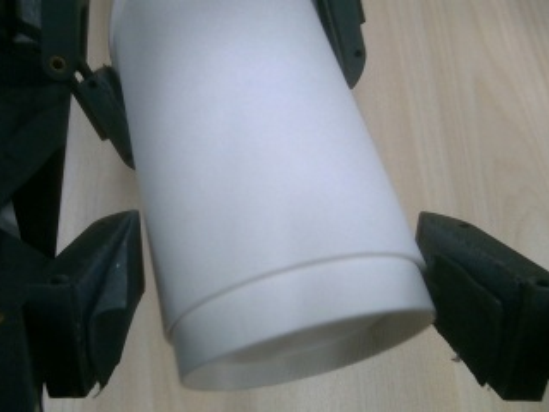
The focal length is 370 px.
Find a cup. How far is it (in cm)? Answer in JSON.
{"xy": [263, 196], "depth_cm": 6.9}
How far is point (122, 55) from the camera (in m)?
0.114
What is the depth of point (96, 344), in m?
0.068
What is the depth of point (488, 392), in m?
0.181
